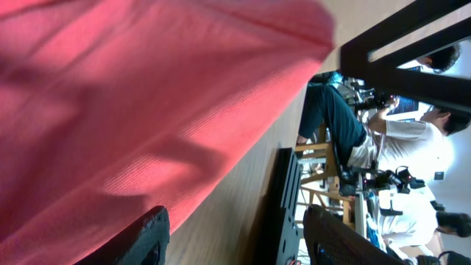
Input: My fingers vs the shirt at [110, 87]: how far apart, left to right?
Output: Left: 63 mm.
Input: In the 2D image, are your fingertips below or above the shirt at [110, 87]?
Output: Below.
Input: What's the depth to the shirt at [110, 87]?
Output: 119 mm.
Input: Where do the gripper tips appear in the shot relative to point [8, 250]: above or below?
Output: Above.
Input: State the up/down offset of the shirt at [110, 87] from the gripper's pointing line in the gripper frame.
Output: Up: 40 mm.
